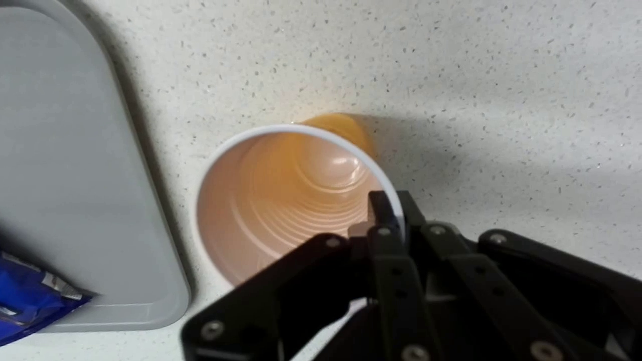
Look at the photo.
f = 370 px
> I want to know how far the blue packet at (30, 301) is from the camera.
30.2 centimetres.
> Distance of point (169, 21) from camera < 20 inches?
Yes.
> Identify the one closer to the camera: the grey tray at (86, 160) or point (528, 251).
Point (528, 251).
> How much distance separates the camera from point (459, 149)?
25.6 centimetres.
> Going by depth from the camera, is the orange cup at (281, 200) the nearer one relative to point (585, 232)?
Yes.
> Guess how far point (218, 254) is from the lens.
16.2 centimetres.
